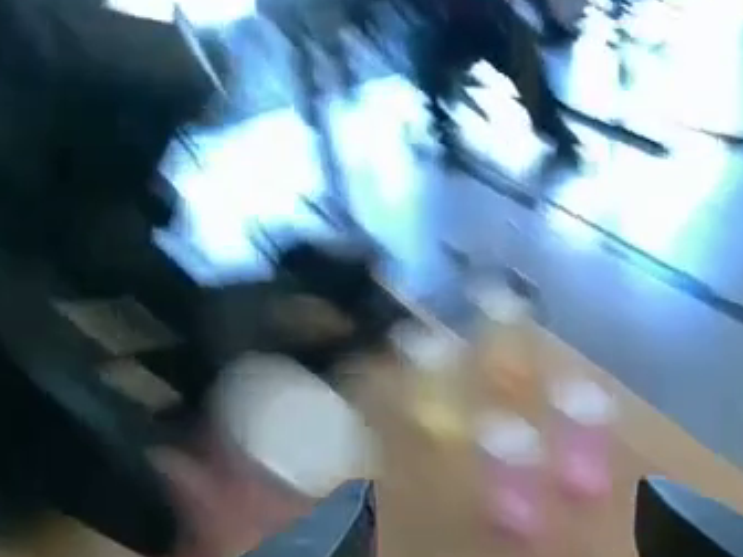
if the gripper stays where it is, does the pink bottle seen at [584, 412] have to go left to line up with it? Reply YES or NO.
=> YES
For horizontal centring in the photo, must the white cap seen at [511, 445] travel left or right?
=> left
